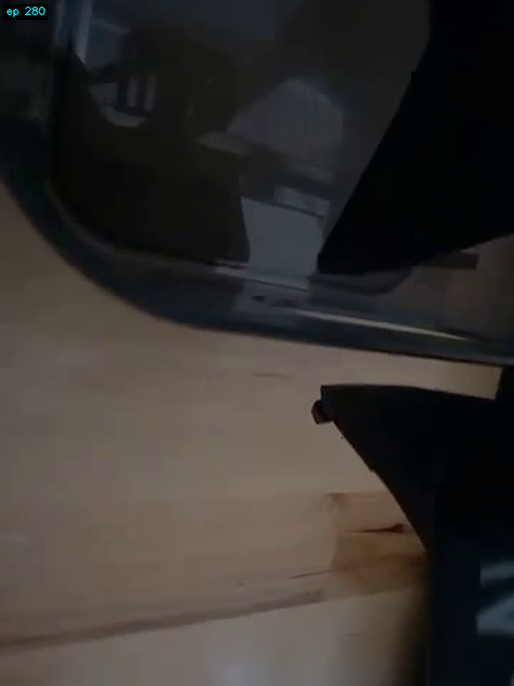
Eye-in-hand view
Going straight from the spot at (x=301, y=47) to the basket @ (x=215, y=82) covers 2.8 centimetres.
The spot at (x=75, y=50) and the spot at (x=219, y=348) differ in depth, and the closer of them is the spot at (x=75, y=50).
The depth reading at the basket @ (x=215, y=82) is 12.0 centimetres.
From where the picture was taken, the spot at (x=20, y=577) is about 11.8 centimetres away.
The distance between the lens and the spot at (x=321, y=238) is 13.8 centimetres.
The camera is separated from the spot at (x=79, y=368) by 11.5 centimetres.
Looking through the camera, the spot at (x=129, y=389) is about 12.1 centimetres away.
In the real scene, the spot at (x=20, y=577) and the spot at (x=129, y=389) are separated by 5.7 centimetres, point to point.
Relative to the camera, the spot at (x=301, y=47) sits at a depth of 12.8 centimetres.
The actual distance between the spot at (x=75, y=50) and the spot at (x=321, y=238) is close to 7.6 centimetres.
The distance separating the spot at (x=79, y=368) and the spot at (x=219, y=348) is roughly 3.7 centimetres.
